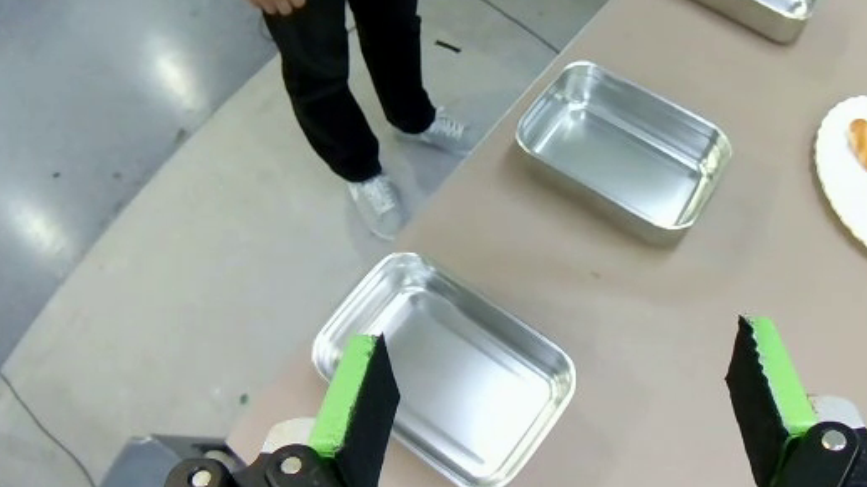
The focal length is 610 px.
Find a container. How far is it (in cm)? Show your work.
Location: (626, 151)
Edges: (537, 100), (709, 198)
Size in the image = √((709 - 537)² + (198 - 100)²) = 198 px
Real size ≈ 18.7 cm
Depth = focal length · real size / size in the image = 610 · 18.7 / 198 = 57.6 cm
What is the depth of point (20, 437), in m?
1.202
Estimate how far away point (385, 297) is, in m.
0.484
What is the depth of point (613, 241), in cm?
55.6
